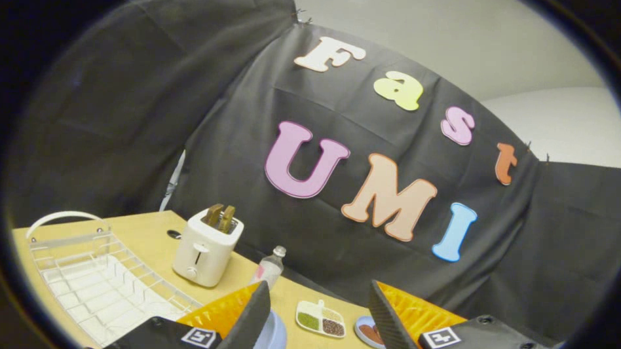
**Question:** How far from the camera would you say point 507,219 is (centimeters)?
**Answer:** 71 centimeters

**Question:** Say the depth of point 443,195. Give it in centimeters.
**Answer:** 79 centimeters

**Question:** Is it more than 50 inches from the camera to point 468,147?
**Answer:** No

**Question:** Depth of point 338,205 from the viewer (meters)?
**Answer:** 0.82 meters

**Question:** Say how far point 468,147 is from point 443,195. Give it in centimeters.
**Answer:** 32 centimeters

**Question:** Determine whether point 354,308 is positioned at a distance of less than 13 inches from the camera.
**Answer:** No

